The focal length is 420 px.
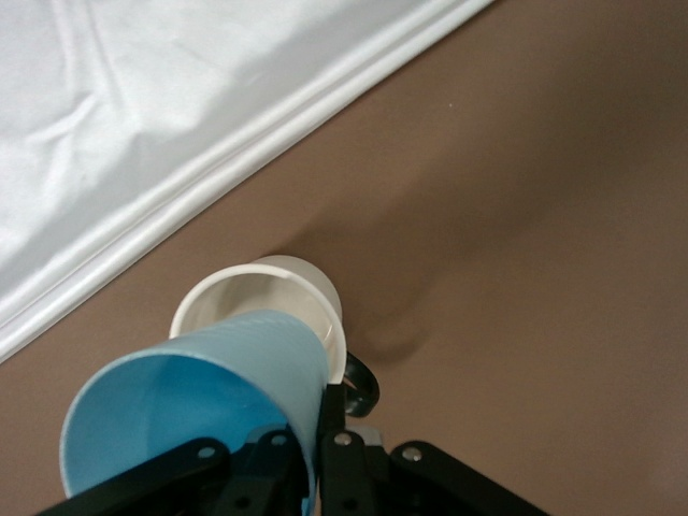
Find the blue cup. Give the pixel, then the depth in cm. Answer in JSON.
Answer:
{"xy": [205, 397], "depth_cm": 17.9}

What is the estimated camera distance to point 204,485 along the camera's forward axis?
106mm

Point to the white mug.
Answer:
[306, 296]

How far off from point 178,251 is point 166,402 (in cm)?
16.1

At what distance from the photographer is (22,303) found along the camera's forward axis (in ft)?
0.974

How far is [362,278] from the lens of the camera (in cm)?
29.8

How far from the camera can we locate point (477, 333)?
11.86 inches

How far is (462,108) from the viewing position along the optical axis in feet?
0.923

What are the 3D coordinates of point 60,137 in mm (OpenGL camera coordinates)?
(-200, 87, -288)

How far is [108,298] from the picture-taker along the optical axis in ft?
0.995

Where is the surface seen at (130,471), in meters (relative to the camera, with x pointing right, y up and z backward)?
(-0.054, -0.052, -0.103)

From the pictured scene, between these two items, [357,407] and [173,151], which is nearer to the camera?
[357,407]

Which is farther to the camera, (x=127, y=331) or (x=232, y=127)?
(x=127, y=331)

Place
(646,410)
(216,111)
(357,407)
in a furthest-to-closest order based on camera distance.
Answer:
(646,410) > (216,111) > (357,407)

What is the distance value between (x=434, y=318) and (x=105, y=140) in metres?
0.262

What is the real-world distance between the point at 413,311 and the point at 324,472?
20.9cm

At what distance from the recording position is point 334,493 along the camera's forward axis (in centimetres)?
8.9

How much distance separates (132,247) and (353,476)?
25.4 centimetres

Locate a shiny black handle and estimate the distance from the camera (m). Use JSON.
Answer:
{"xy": [362, 388], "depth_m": 0.264}

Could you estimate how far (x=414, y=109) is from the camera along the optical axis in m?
0.282
